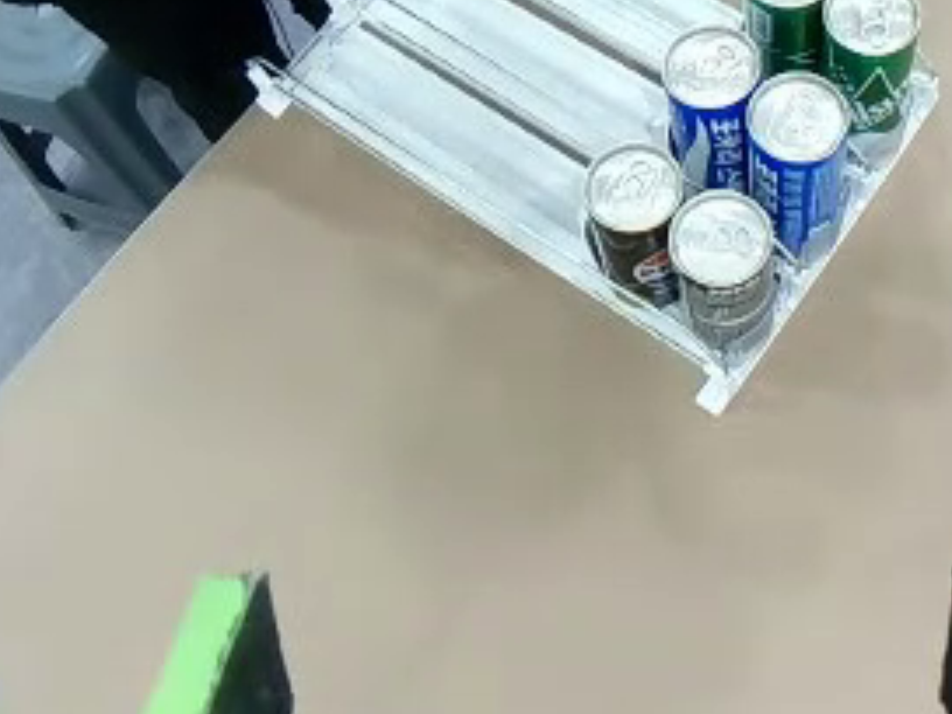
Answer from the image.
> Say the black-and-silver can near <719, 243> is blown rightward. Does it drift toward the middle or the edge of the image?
the edge
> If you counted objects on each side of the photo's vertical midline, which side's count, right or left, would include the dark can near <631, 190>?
right
